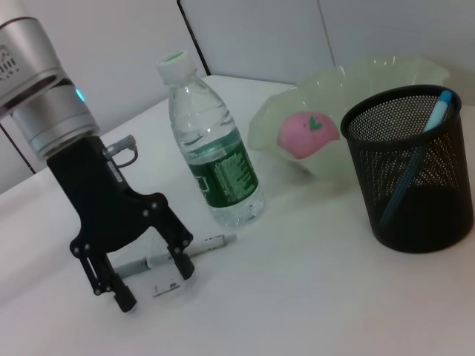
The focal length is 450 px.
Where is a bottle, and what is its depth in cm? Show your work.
Position in the image: (211, 163)
Edge pixels: (170, 55), (246, 221)
Span in pixels = sqrt((246 - 170)^2 + (221 - 55)^2) = 183 px
Real span: about 17.9 cm
Depth = focal length * real span / span in pixels = 450 * 17.9 / 183 = 44.0 cm
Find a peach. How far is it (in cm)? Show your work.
Position in the image: (305, 136)
Edge pixels: (281, 147), (330, 118)
Span in pixels = sqrt((330 - 281)^2 + (147 - 118)^2) = 57 px
Real span: about 6.1 cm
Depth = focal length * real span / span in pixels = 450 * 6.1 / 57 = 48.2 cm
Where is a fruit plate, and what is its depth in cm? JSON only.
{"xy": [386, 77], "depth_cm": 54.4}
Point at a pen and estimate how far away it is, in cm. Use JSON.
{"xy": [159, 260], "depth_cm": 45.5}
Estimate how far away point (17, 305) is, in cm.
48.9
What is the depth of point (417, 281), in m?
0.331
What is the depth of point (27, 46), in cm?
31.7
